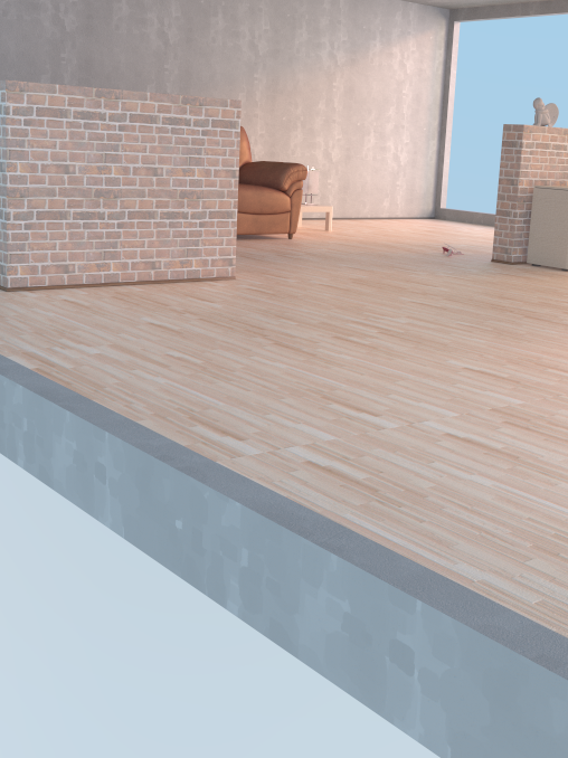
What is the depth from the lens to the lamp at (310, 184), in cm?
972.6
